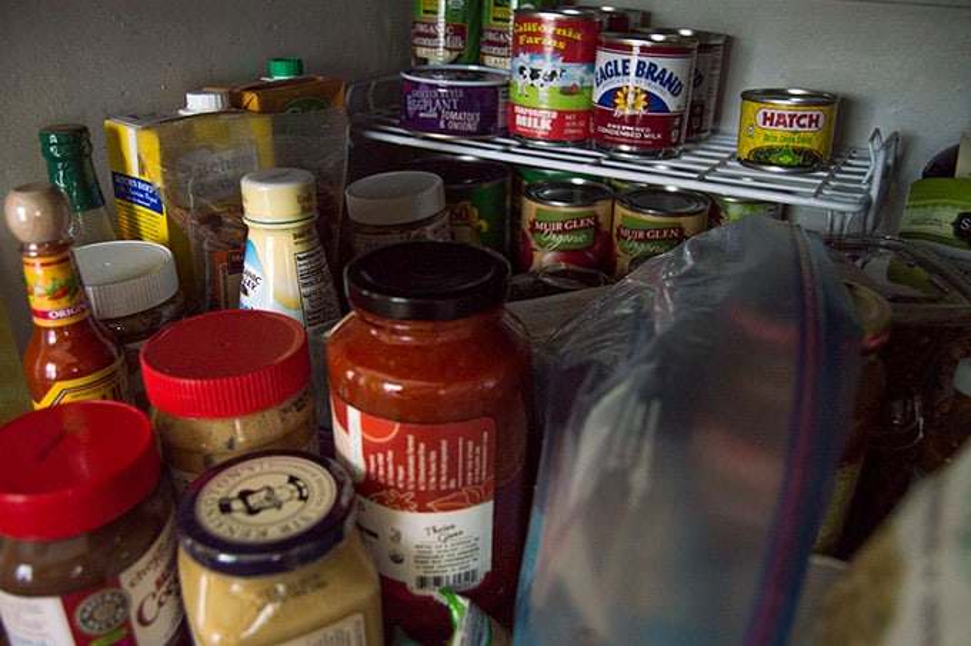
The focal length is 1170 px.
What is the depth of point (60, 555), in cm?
52.8
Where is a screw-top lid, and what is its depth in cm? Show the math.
Pixel: (266, 513)
Edge pixels: (176, 530), (353, 495)
Size in the image = √((353 - 176)² + (530 - 495)²) = 180 px
Physical size ≈ 8.2 cm
Distance from the camera = focal length · physical size / size in the image = 1170 · 8.2 / 180 = 53.3 cm
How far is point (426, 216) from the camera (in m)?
0.775
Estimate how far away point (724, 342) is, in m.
0.508
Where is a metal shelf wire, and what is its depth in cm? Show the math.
Pixel: (686, 172)
Edge pixels: (351, 125), (883, 193)
Size in the image = √((883 - 351)² + (193 - 125)²) = 536 px
Physical size ≈ 36.4 cm
Distance from the camera = focal length · physical size / size in the image = 1170 · 36.4 / 536 = 79.5 cm
